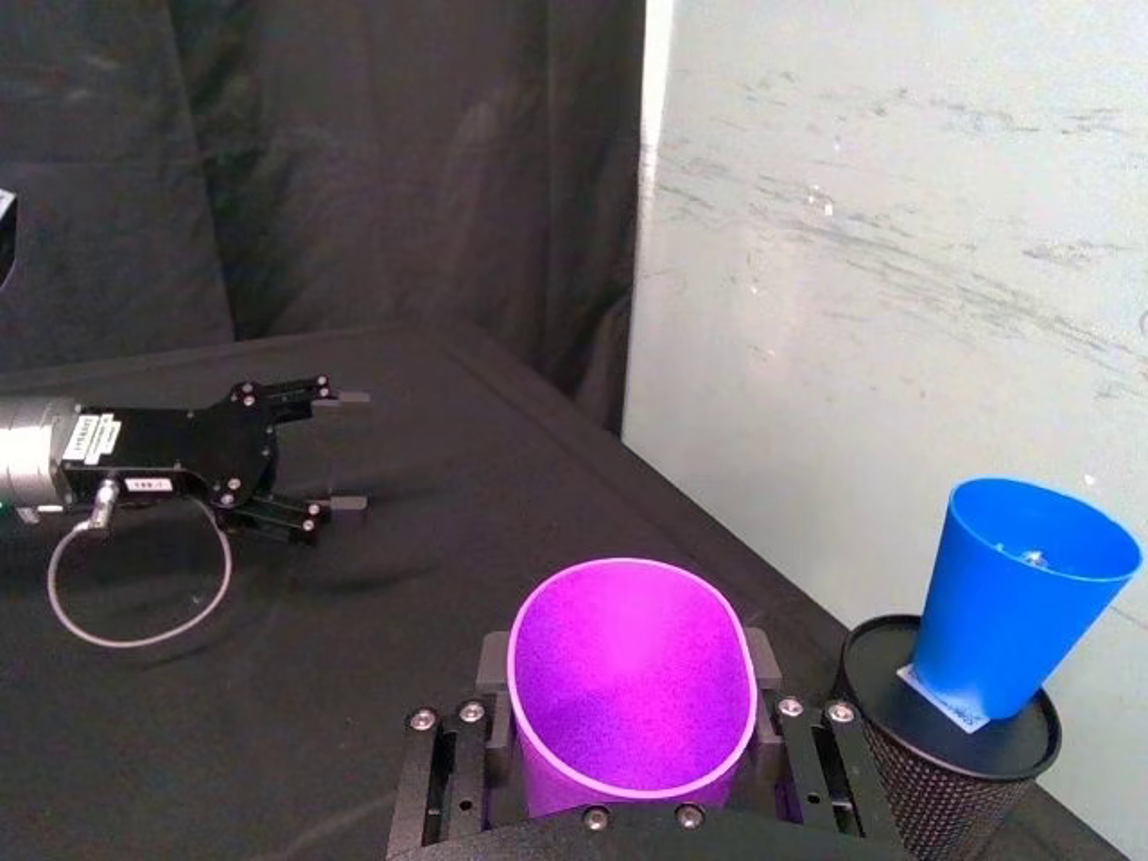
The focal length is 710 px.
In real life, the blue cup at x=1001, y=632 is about 4in long.
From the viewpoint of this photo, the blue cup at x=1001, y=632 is 10in away.
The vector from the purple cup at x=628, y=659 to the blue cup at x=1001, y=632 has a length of 7in.
